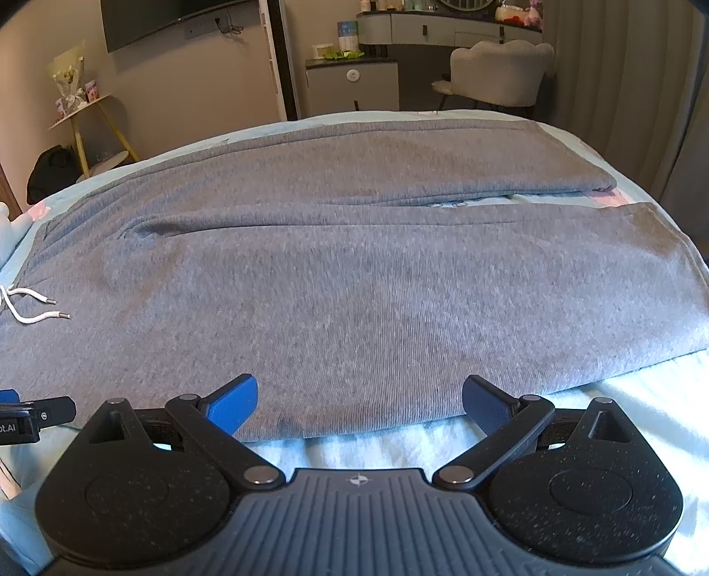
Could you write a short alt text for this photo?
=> A pair of grey pants lies spread out on a bed in front of a two-fingered gripper.
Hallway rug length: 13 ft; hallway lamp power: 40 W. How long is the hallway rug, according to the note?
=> 13 ft
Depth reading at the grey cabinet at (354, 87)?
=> About 49.9 inches
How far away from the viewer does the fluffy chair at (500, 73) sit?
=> About 40.5 inches
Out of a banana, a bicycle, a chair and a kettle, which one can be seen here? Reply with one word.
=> Chair
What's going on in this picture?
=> A black gripper with blue pads faces grey drawstring pants laid flat on a light blue bed, with a chair, cabinets and a wall-mounted screen in the room behind.
